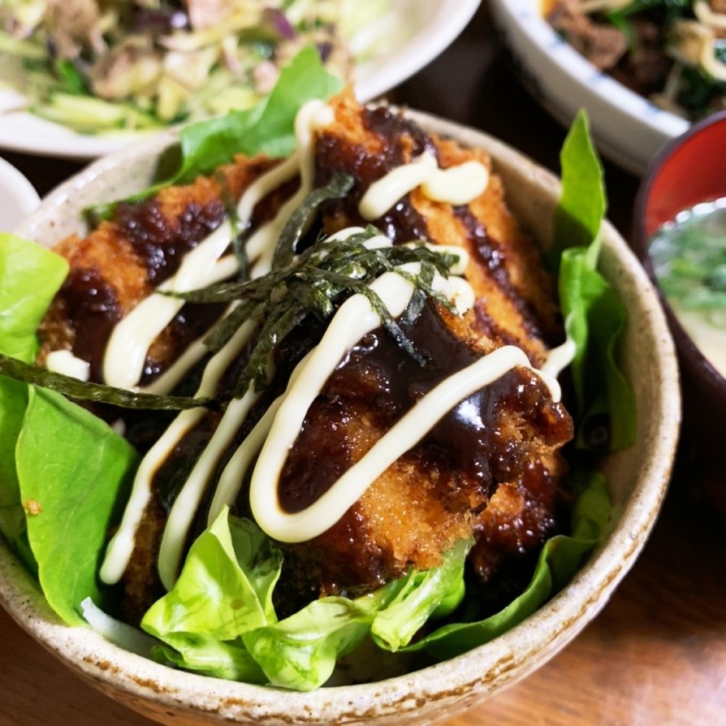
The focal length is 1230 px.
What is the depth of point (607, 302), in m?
0.284
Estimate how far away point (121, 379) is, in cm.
26.2
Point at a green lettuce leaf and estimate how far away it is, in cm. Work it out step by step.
Location: (589, 299)
Endpoints: (575, 118), (607, 450)
Span in pixels = √((607 − 575)² + (450 − 118)²) = 334 px
Physical span ≈ 7.7 cm
Distance from the camera = focal length × physical span ÷ span in pixels = 1230 × 7.7 ÷ 334 = 28.4 cm
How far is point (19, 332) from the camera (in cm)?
26.5
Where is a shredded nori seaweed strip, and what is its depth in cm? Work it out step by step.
Location: (307, 217)
Endpoints: (271, 265), (343, 173)
Span in pixels = √((343 − 271)² + (265 − 173)²) = 117 px
Physical span ≈ 2.6 cm
Distance from the camera = focal length × physical span ÷ span in pixels = 1230 × 2.6 ÷ 117 = 27.3 cm
